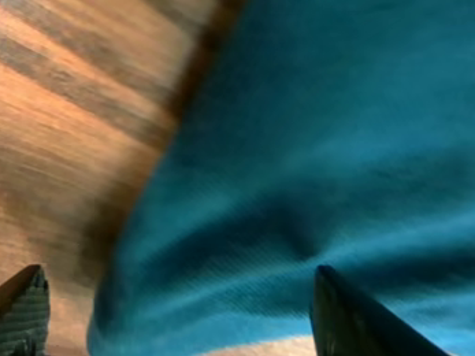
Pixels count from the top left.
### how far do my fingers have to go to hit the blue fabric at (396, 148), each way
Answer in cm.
4 centimeters right, 3 centimeters up, 0 centimeters forward.

